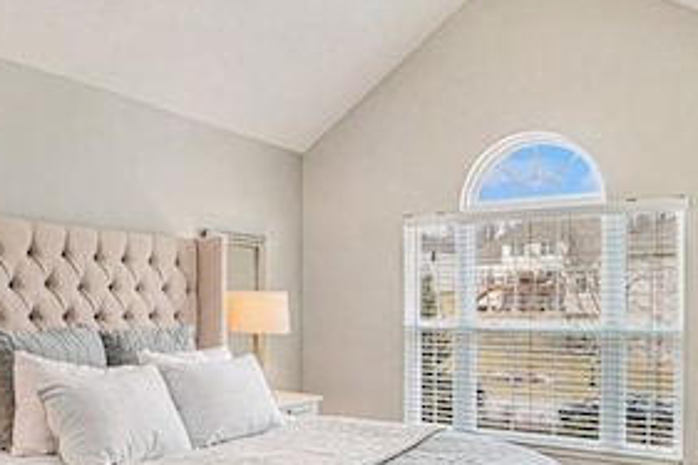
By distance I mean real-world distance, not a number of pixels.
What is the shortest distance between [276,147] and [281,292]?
1.06 meters

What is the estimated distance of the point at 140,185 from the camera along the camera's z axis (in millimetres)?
4157

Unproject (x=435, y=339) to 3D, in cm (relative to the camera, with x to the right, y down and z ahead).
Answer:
(57, 74, 496)

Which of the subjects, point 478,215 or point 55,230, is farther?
point 478,215

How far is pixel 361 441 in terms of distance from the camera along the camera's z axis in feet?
9.70

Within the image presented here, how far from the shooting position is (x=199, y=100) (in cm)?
445

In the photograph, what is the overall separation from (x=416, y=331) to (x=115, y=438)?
277 cm

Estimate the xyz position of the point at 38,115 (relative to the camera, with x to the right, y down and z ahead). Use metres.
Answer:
(-1.56, -0.57, 3.60)

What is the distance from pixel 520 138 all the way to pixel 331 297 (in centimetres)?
166

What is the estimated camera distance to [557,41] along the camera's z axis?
4.65m

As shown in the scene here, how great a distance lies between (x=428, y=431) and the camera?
3113 millimetres

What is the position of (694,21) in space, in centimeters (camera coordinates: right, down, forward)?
(184, -111, 432)

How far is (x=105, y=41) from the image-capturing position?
12.0ft

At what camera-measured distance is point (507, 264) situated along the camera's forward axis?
15.6 feet

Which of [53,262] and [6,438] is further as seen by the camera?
[53,262]

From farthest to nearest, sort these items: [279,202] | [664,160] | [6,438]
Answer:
[279,202]
[664,160]
[6,438]

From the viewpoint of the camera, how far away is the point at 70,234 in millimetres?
3540

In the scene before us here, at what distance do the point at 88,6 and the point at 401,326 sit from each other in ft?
9.18

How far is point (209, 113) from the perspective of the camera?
15.1ft

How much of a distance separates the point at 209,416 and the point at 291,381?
2226mm

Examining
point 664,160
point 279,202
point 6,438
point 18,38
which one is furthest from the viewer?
point 279,202

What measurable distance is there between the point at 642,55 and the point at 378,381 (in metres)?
2.54

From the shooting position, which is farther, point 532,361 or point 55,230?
point 532,361
